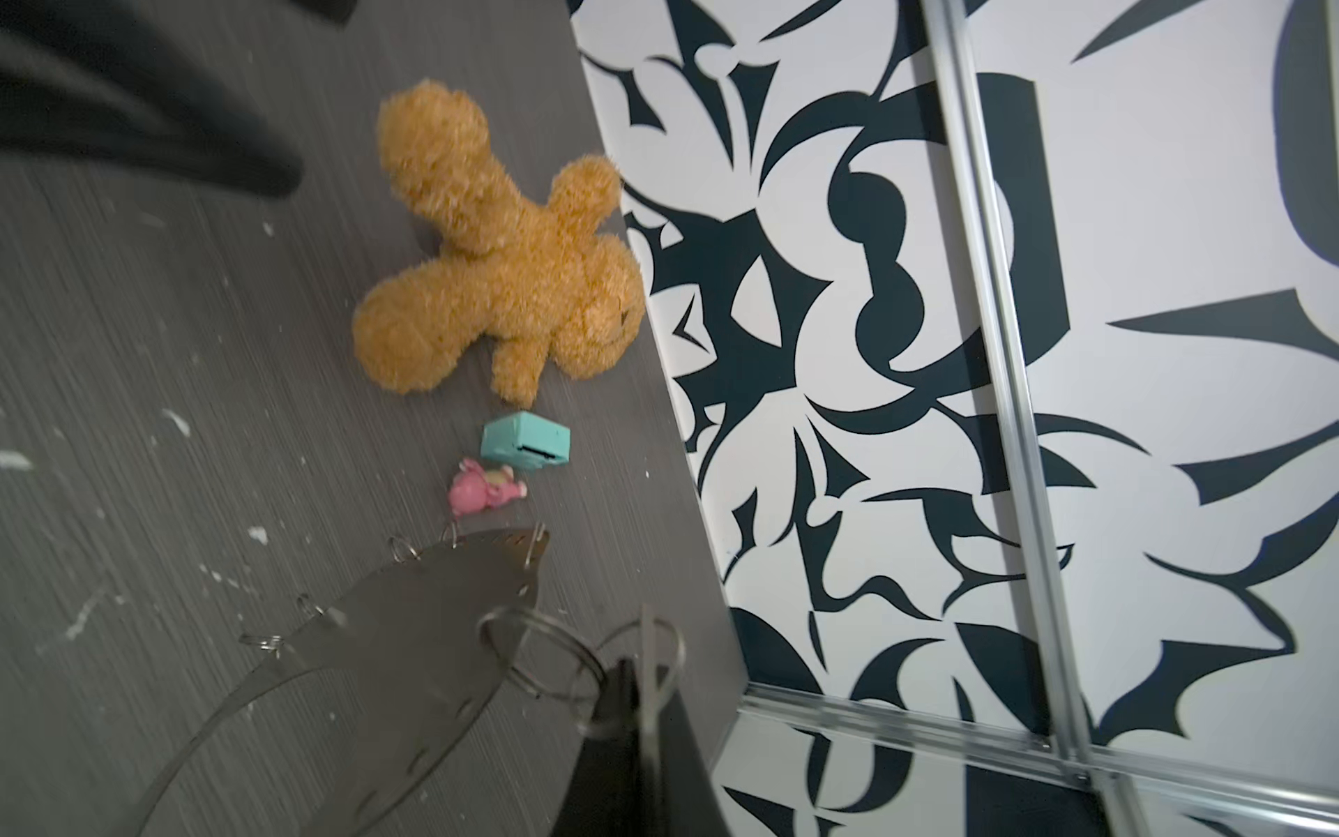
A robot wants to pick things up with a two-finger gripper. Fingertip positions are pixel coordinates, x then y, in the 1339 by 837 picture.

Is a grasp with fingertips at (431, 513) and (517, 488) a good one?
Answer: Yes

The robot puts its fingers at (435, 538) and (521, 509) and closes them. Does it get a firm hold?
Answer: No

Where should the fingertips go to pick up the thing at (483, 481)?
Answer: [[453, 454], [510, 506]]

